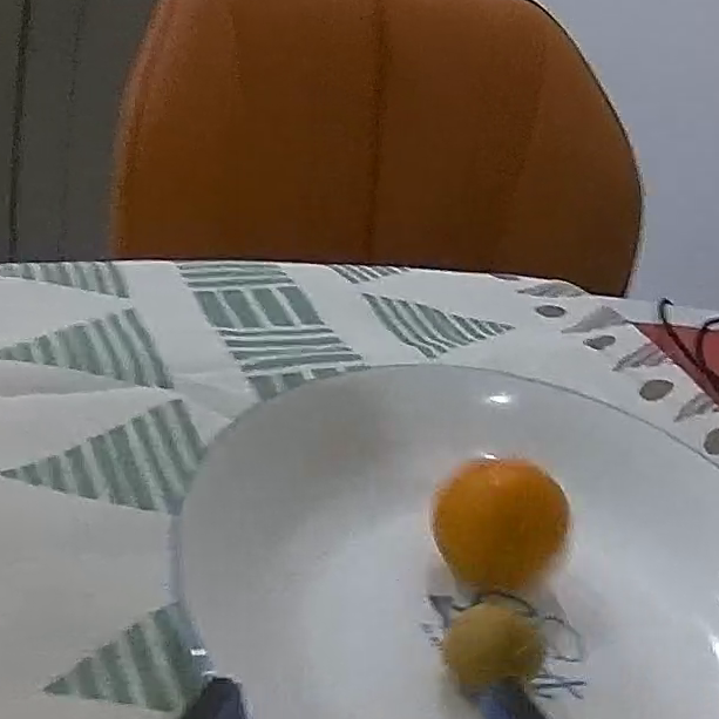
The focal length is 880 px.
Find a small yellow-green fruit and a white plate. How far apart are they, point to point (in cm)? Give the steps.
Small yellow-green fruit: pixel (490, 642), depth ≈ 21.6 cm
White plate: pixel (692, 626), depth ≈ 27.3 cm
Difference across the image ≈ 7.7 cm
Depth difference = 27.3 - 21.6 = 5.7 cm
Total distance = √(difference across the image² + depth difference²) = √(7.7² + 5.7²) = 9.6 cm
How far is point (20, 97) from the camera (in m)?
1.342
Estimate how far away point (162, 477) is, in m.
0.286
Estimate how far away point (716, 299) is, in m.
1.057
